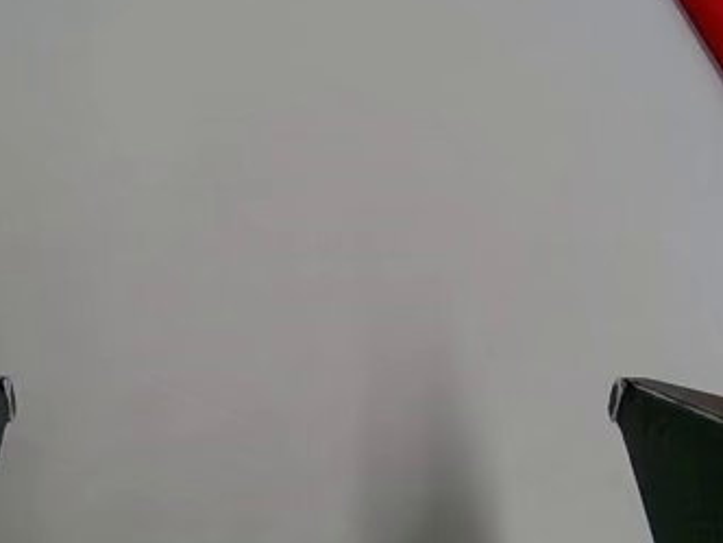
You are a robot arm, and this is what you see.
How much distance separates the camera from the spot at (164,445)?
4.5 inches.

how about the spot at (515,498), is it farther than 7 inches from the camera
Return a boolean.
False

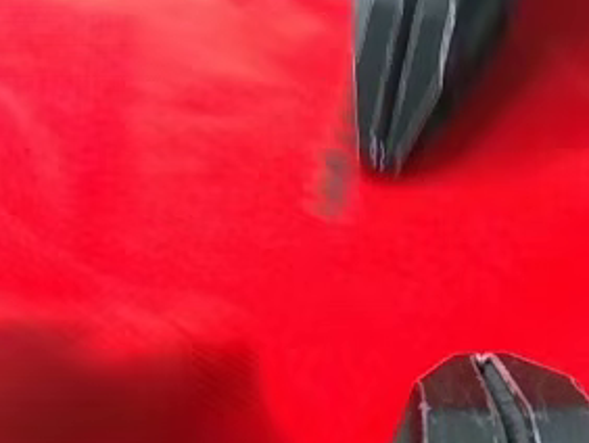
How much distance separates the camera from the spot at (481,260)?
5.3 inches.

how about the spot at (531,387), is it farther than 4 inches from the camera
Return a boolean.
False

